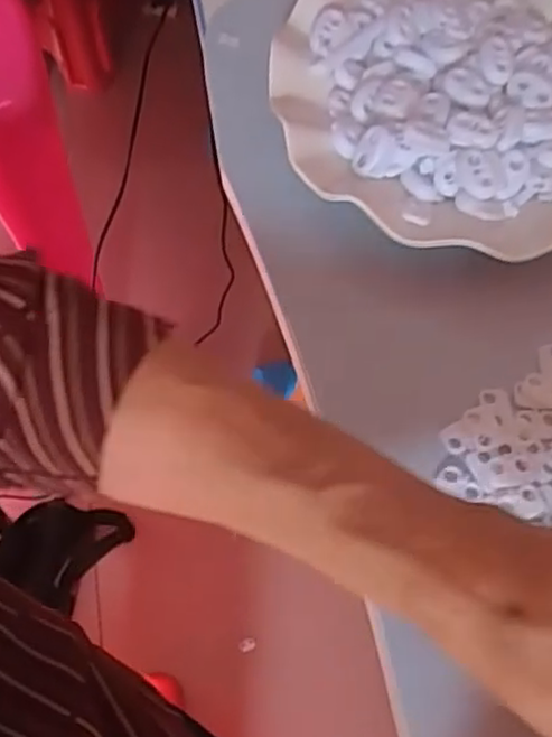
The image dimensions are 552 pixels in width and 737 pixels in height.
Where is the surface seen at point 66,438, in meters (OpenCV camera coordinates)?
(-0.072, 0.025, 0.268)

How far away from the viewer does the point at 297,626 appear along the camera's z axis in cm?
93.4

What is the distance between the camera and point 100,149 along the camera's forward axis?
1.470 m

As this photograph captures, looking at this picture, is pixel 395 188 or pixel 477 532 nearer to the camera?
pixel 477 532

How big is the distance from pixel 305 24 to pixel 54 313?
19.5 cm

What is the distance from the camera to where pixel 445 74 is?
35.4 centimetres

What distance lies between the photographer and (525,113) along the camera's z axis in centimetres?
34.2

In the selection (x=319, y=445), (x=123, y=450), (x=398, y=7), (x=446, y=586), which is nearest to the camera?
(x=446, y=586)

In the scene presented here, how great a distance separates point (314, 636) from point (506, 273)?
70.5cm

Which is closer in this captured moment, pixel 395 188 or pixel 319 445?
pixel 319 445

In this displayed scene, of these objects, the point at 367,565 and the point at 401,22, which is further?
the point at 401,22

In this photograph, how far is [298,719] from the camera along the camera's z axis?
90.4cm

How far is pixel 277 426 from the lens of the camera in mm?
240

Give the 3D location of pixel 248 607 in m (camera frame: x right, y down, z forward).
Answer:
(-0.035, 0.301, 0.954)

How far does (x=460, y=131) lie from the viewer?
1.106 feet

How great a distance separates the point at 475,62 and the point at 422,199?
0.228 ft

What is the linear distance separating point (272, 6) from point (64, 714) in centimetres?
34.5

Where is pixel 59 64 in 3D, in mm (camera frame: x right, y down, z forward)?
(-380, -531, 1455)

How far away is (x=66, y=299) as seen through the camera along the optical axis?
0.287 metres

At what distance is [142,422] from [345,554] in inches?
3.20

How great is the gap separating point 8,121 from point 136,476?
0.687 m

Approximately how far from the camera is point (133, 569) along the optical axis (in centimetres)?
100.2

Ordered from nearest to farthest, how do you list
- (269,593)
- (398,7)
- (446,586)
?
(446,586)
(398,7)
(269,593)
